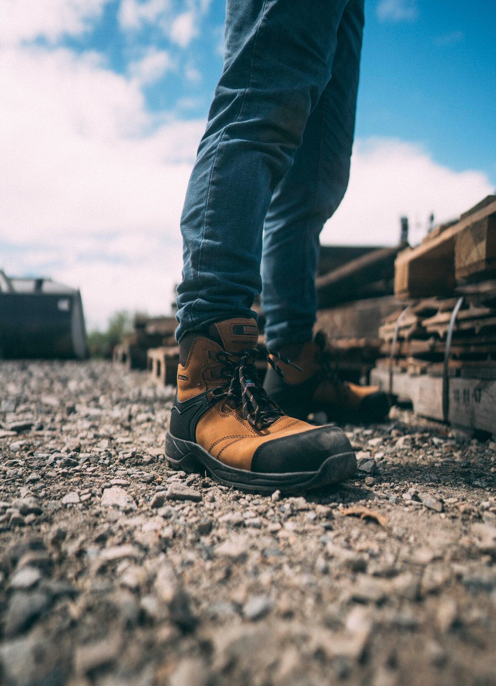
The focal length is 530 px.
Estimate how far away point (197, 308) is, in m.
0.77
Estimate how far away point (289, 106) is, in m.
0.75
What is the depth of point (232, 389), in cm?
75.7
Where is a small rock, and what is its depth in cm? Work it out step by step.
Location: (24, 611)
Edge pixels: (5, 635), (40, 592)
Apparent size = sqrt((40 - 5)^2 + (635 - 592)^2) = 55 px
Real size: about 4.6 cm
Depth = focal length * real size / apparent size = 530 * 4.6 / 55 = 44.3 cm
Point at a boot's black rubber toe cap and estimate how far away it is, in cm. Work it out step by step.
Location: (300, 450)
Edge pixels: (251, 464), (347, 439)
Apparent size = sqrt((347 - 251)^2 + (464 - 439)^2) = 99 px
Real size: about 12.5 cm
Depth = focal length * real size / apparent size = 530 * 12.5 / 99 = 66.9 cm
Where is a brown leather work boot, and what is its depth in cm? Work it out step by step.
Location: (245, 419)
Edge pixels: (182, 346), (317, 486)
Apparent size = sqrt((317 - 182)^2 + (486 - 346)^2) = 194 px
Real size: about 27.1 cm
Depth = focal length * real size / apparent size = 530 * 27.1 / 194 = 74.0 cm
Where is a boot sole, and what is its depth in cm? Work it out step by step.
Location: (255, 479)
Edge pixels: (168, 460), (352, 475)
Apparent size = sqrt((352 - 168)^2 + (475 - 460)^2) = 185 px
Real size: about 23.9 cm
Depth = focal length * real size / apparent size = 530 * 23.9 / 185 = 68.5 cm
